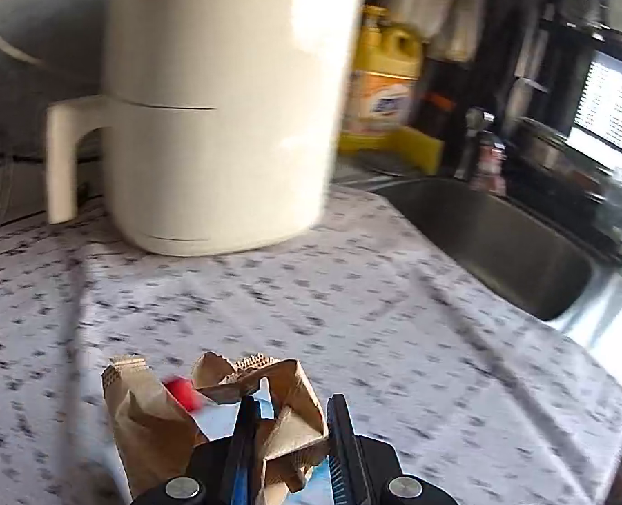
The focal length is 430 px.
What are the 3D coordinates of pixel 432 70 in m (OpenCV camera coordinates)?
(0.233, -0.354, 0.740)

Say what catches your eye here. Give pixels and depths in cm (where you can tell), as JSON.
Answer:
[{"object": "crumpled brown paper bag", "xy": [179, 425]}, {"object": "patterned counter cloth", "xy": [13, 447], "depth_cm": 17.8}, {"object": "white air fryer", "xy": [220, 101], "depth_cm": 29.0}]

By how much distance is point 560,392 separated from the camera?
0.289m

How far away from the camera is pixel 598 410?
27.9cm

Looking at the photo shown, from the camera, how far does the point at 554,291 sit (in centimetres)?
59.8

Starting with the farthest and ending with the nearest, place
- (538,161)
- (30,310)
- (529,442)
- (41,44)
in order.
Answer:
(538,161), (41,44), (30,310), (529,442)

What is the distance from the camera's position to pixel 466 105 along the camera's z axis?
73.8 cm

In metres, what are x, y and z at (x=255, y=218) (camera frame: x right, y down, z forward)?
(-0.047, -0.030, 0.361)

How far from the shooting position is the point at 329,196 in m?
0.481

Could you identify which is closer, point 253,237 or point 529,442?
point 529,442

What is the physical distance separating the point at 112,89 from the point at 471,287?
37.3 cm

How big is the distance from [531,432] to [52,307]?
0.370 m

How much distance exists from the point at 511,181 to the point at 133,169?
61.4 centimetres

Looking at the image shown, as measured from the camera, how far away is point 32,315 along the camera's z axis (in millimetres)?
268

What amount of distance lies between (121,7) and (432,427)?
14.80 inches

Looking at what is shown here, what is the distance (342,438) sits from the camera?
0.294 feet

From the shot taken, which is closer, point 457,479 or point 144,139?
point 457,479

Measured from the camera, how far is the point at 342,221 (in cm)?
45.1
